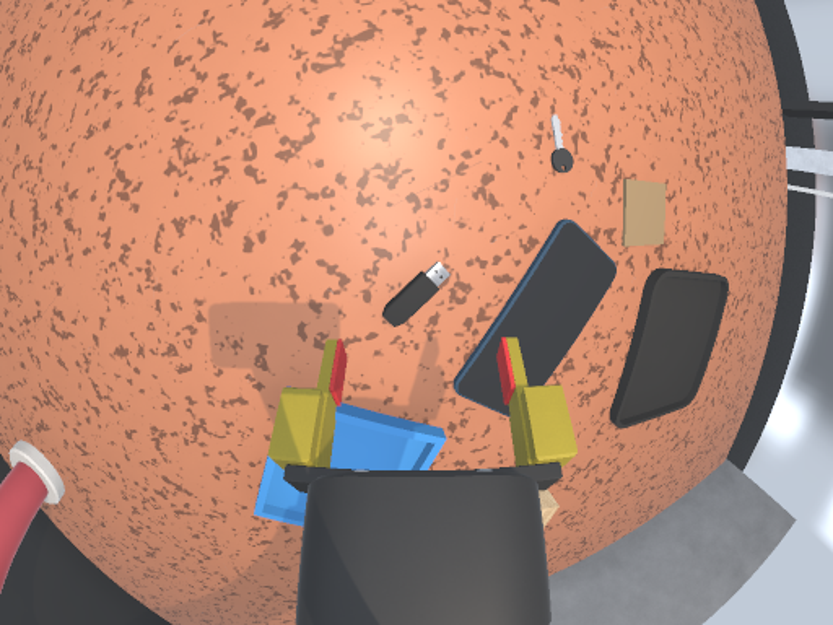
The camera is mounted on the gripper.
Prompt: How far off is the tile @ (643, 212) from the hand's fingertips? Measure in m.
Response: 0.246

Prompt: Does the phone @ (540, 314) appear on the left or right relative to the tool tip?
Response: right

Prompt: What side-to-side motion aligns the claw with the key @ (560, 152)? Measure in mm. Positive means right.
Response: 103

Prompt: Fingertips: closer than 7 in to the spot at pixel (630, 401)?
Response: Nope.

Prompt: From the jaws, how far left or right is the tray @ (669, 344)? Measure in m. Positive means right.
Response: 0.281

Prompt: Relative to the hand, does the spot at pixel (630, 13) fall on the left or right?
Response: right

